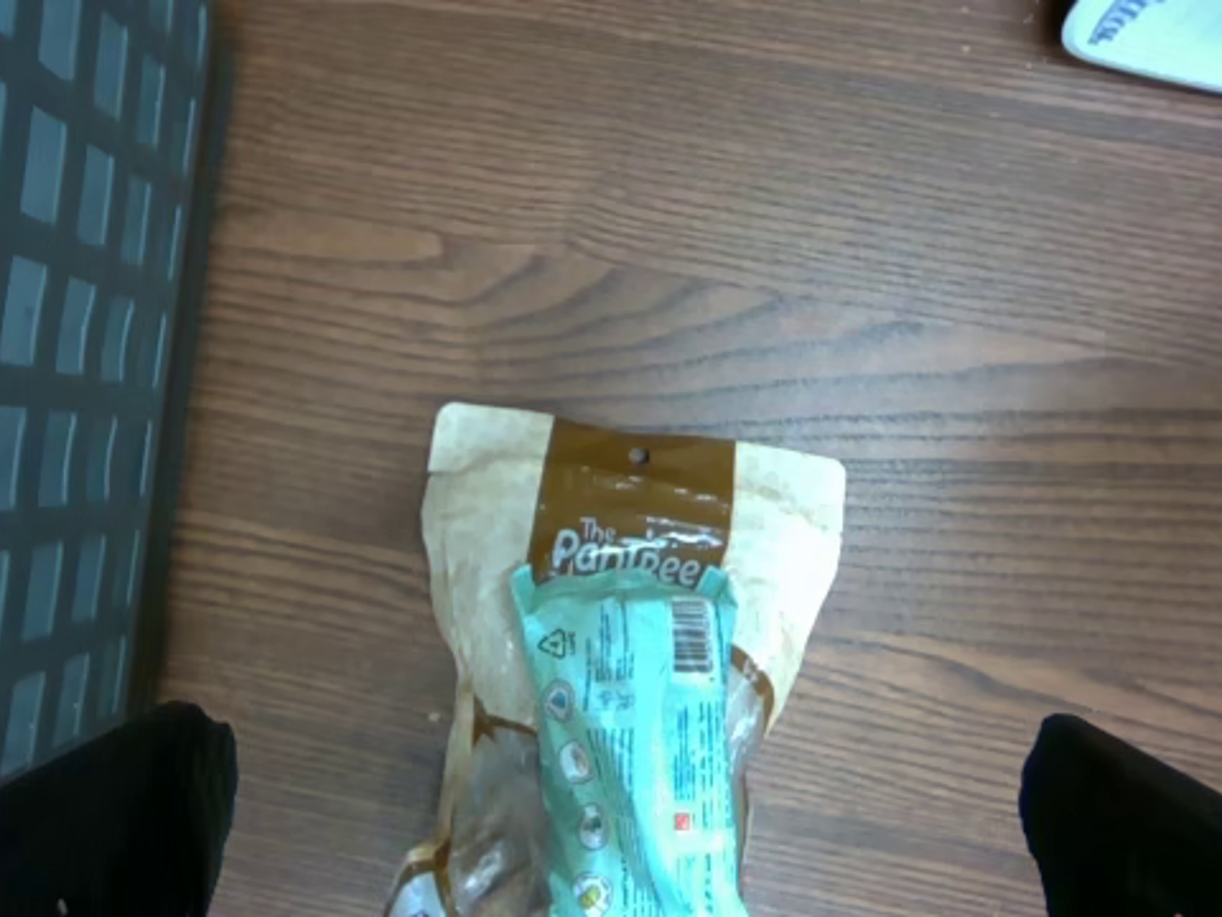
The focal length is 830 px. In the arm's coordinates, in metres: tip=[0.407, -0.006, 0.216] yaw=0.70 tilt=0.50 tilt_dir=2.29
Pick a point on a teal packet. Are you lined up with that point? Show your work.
Teal packet: pixel (625, 632)
Spot straight below the gripper: (619, 583)
Gap right in the picture ≈ 0.002 m
Gap up in the picture ≈ -0.015 m
Picture right, in the arm's axes = (cos(yaw), sin(yaw)) = (cos(0.70), sin(0.70)) = (0.765, 0.644)
Picture up, in the arm's axes = (-sin(yaw), cos(yaw)) = (-0.644, 0.765)
Move = gap right · picture right + gap up · picture up = 0.002 · (0.765, 0.644) + (-0.015) · (-0.644, 0.765) = (0.011, -0.010) m
Goal = tip + move = (0.407, -0.006) + (0.011, -0.010) = (0.418, -0.016) m
Distance to move = √(0.011² + (-0.010)²) = 0.015 m
Lined up (within 0.02 m)? 0.015 < 0.02, so yes
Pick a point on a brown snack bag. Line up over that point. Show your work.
Brown snack bag: pixel (568, 497)
Spot straight below the gripper: (619, 583)
Gap right in the picture ≈ -0.018 m
Gap up in the picture ≈ 0.028 m
Picture right, in the arm's axes = (cos(yaw), sin(yaw)) = (cos(0.70), sin(0.70)) = (0.765, 0.644)
Picture up, in the arm's axes = (-sin(yaw), cos(yaw)) = (-0.644, 0.765)
Move = gap right · picture right + gap up · picture up = -0.018 · (0.765, 0.644) + 0.028 · (-0.644, 0.765) = (-0.032, 0.010) m
Goal = tip + move = (0.407, -0.006) + (-0.032, 0.010) = (0.375, 0.004) m
Distance to move = √((-0.032)² + 0.010²) = 0.034 m
Lined up before moving (within 0.02 m)? 0.034 ≥ 0.02, so no
